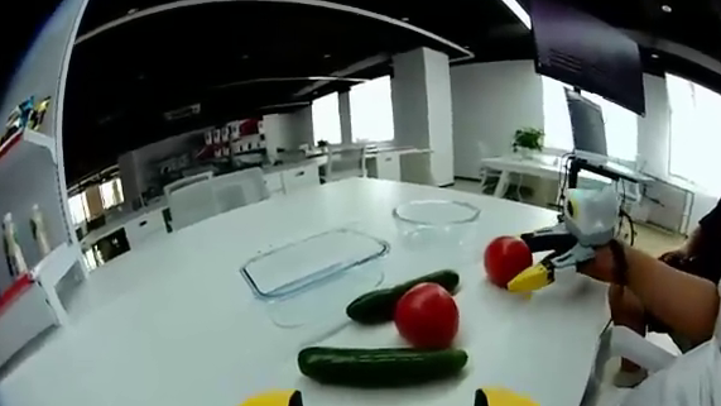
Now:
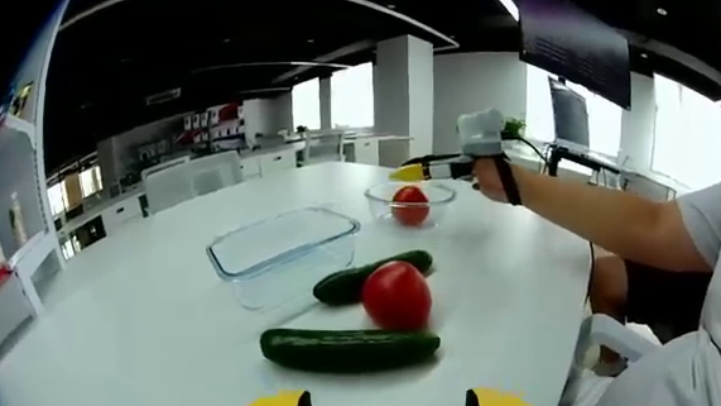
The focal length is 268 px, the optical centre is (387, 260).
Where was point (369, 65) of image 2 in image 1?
[387, 78]
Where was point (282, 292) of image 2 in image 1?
[315, 312]
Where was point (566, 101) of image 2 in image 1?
[583, 112]
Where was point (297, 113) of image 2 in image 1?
[317, 127]
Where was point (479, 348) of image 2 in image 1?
[503, 364]
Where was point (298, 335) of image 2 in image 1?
[335, 353]
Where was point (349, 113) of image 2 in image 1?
[369, 127]
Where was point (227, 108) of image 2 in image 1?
[248, 123]
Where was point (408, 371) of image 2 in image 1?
[437, 386]
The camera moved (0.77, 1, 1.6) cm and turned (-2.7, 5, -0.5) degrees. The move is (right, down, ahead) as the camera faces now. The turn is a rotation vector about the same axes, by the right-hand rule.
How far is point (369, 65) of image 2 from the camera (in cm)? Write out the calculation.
Match in image 1: (387, 78)
Lens distortion: too large to triangulate
Depth: about 449.9 cm
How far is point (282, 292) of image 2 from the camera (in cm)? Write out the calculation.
Match in image 1: (315, 312)
Lens distortion: small
Without the rotation = (315, 312) rotated by (2.7, -5, 0.5) degrees = (290, 300)
Shift in x = 290 - 282 = 8 px, too small to triangulate
Depth: about 30.7 cm
